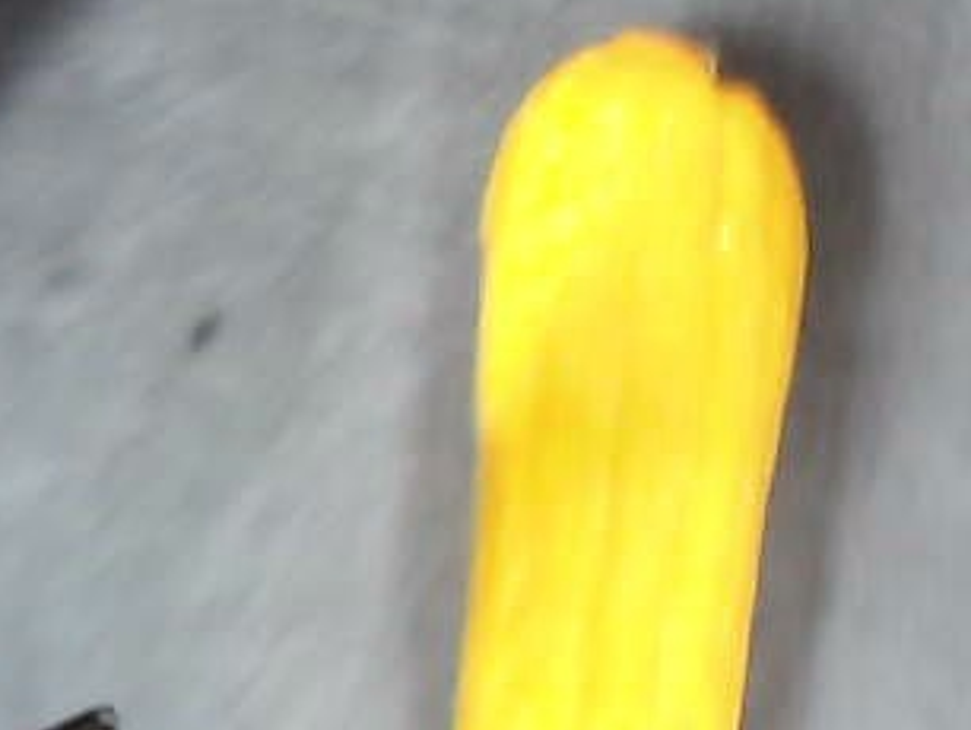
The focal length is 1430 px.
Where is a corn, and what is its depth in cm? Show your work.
Location: (610, 560)
Edge pixels: (470, 579), (755, 597)
Size in pixels = √((755 - 470)² + (597 - 579)²) = 286 px
Physical size ≈ 3.6 cm
Distance = focal length × physical size / size in pixels = 1430 × 3.6 / 286 = 18.0 cm
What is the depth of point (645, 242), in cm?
17.1
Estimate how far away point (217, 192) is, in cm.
21.5
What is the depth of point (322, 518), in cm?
21.3
